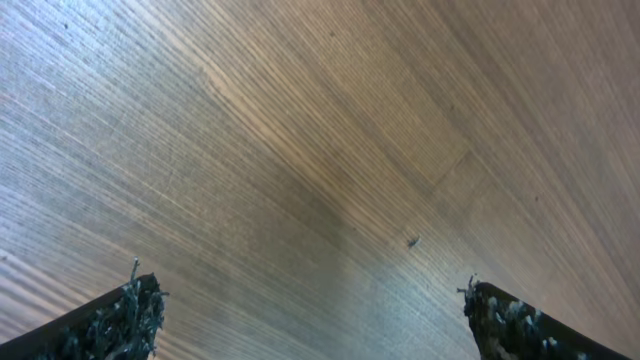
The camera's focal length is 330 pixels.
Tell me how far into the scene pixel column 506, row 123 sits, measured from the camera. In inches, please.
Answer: ~10 in
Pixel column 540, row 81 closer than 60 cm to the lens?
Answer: Yes
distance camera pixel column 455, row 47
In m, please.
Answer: ~0.22 m
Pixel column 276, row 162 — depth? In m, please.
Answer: ~0.19 m
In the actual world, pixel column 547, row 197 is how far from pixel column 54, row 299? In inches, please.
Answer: ~14 in
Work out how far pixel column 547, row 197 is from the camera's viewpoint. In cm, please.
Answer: ~28 cm
